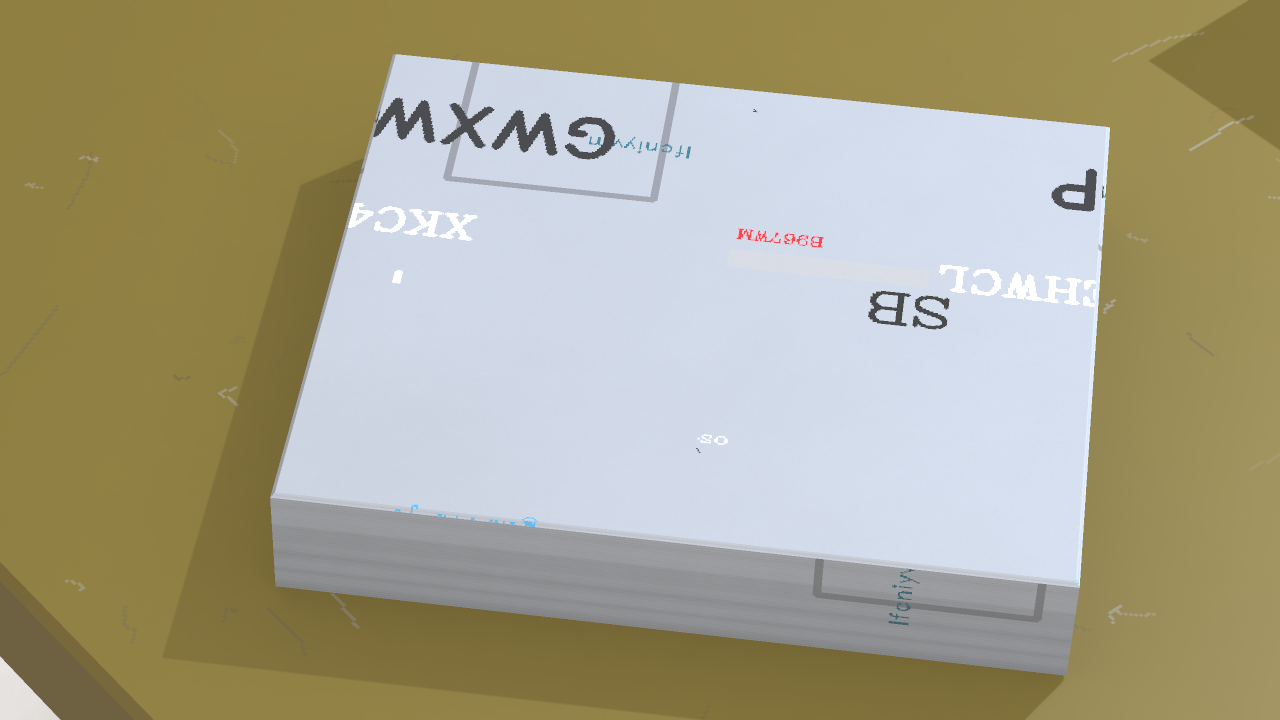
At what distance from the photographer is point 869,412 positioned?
766 mm

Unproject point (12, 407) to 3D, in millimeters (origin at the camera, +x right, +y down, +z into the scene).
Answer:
(-129, 10, 799)

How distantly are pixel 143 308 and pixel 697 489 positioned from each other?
141 mm

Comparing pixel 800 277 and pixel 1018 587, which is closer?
pixel 1018 587

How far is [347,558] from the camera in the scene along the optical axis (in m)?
0.755

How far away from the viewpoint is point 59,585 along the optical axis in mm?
763

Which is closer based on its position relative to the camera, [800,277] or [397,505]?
[397,505]

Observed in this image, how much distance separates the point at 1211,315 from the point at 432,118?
0.562ft

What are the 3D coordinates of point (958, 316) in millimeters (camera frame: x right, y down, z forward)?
(64, -9, 786)

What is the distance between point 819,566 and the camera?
73.9cm

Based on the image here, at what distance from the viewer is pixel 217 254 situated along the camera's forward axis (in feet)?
2.735

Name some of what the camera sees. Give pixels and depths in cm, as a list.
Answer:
- box [706,365]: 77.4 cm

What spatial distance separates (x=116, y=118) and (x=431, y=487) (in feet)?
0.526

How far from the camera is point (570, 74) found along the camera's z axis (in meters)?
0.838

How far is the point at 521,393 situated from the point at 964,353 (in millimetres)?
90

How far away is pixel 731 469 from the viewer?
2.472 feet

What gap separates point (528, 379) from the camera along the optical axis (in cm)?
77.0
